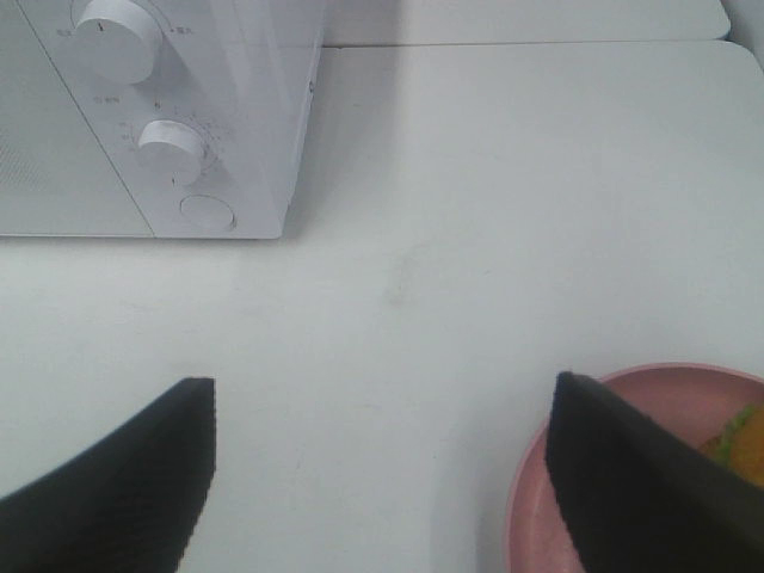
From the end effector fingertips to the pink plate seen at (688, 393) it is 11 inches.
